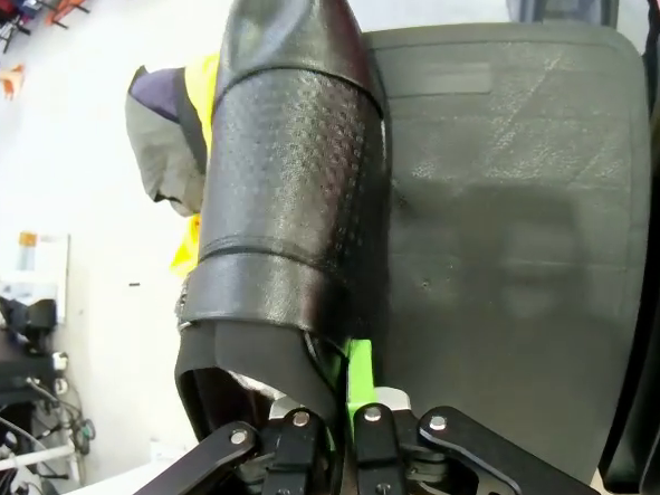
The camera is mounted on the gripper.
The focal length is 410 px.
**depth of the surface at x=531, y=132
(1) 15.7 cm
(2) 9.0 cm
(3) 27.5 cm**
(1) 15.7 cm

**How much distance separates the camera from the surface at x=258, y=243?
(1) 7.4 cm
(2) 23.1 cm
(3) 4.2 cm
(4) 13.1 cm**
(4) 13.1 cm

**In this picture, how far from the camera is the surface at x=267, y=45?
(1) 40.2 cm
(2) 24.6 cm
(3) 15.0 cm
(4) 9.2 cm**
(3) 15.0 cm

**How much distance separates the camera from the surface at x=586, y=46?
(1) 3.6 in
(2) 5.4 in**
(2) 5.4 in

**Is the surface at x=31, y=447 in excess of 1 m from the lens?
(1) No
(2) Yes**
(2) Yes

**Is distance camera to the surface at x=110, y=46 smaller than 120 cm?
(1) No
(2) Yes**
(1) No

